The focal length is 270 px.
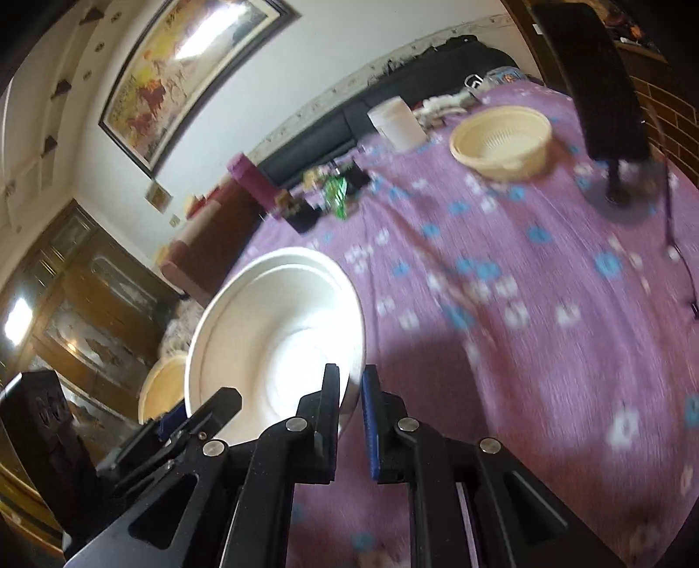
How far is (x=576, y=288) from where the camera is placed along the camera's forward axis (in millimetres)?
149

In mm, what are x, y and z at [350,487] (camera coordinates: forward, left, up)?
(171, -4, -143)

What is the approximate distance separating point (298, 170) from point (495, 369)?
1719 mm

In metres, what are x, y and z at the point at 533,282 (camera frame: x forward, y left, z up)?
(0.181, -0.154, 0.016)

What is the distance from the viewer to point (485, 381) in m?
0.14

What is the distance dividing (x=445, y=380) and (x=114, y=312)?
353.4 centimetres

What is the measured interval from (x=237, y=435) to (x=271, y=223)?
0.67 metres

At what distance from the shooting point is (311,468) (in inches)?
2.60

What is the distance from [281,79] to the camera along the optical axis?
1.26 m

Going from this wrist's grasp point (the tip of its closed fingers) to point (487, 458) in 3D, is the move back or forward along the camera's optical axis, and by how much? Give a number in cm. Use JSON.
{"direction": "back", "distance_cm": 7.0}

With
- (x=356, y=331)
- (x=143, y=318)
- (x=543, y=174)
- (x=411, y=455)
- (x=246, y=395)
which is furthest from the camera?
(x=143, y=318)

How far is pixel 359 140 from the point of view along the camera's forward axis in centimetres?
132.8

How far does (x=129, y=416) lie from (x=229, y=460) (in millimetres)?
3370

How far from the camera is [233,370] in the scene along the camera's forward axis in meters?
0.20

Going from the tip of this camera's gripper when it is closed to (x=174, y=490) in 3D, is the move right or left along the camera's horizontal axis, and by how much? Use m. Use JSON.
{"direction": "left", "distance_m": 0.048}

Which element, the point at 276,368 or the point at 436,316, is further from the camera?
the point at 436,316

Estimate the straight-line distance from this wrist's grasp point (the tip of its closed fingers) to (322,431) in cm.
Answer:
4.6

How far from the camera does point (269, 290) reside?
0.653 ft

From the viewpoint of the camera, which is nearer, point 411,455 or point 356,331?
point 411,455

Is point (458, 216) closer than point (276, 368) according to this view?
No

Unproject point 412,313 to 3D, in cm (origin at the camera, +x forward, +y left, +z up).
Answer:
(24.5, -6.3, -1.1)

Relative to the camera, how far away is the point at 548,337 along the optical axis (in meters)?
0.15

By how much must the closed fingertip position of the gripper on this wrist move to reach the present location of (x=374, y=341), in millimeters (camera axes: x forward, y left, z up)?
(124, -27, -1)

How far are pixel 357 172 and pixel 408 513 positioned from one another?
1.678 ft

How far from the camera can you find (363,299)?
30.0 cm

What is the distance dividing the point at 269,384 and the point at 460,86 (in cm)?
158.2

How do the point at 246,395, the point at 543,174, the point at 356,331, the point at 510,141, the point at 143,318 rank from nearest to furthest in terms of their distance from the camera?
1. the point at 356,331
2. the point at 246,395
3. the point at 543,174
4. the point at 510,141
5. the point at 143,318
